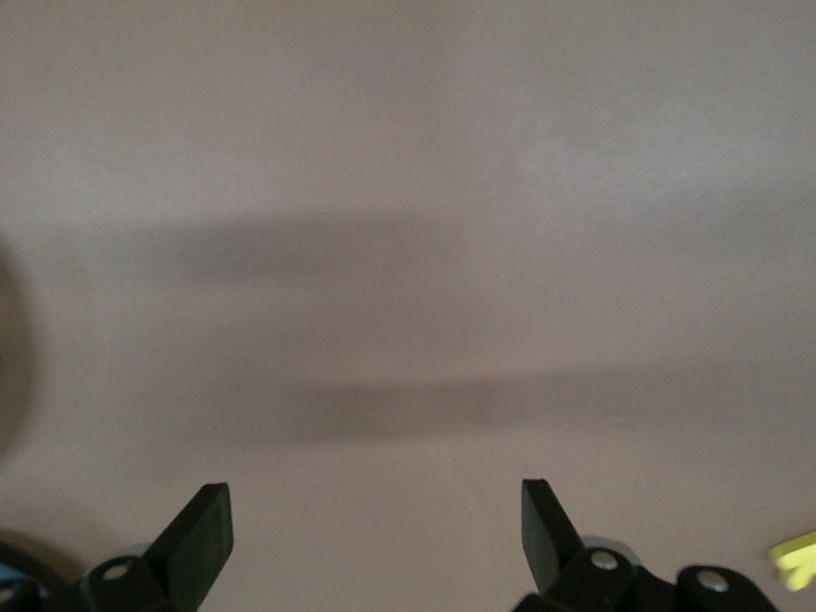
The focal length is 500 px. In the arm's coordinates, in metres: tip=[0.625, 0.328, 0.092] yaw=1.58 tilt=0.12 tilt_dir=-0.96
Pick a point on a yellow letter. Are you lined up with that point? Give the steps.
Yellow letter: at (793, 559)
Spot straight below the gripper: (406, 389)
Error right in the picture ~ 0.201 m
Error up in the picture ~ -0.088 m
Picture right, in the arm's axes = (cos(yaw), sin(yaw)) = (cos(1.58), sin(1.58)) = (-0.009, 1.000)
Picture up, in the arm's axes = (-sin(yaw), cos(yaw)) = (-1.000, -0.009)
Move = error right * picture right + error up * picture up = 0.201 * (-0.009, 1.000) + (-0.088) * (-1.000, -0.009) = (0.086, 0.202) m
Goal = tip + move = (0.625, 0.328) + (0.086, 0.202) = (0.711, 0.530) m
Length of the move = sqrt(0.086**2 + 0.202**2) = 0.220 m
Lined up (within 0.02 m)? 0.220 >= 0.02, so no
